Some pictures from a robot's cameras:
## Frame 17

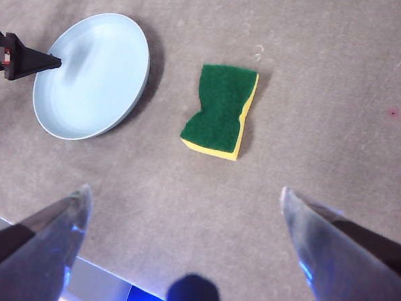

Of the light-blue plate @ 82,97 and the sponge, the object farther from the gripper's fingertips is the light-blue plate.
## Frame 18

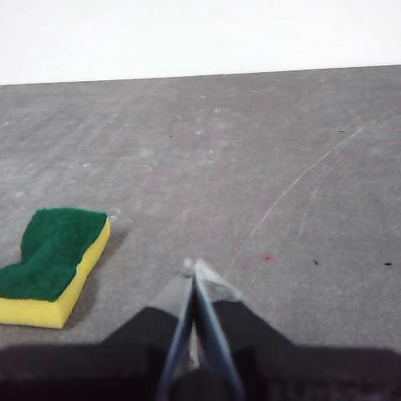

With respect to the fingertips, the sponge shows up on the left side of the frame.
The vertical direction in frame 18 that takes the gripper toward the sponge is down.
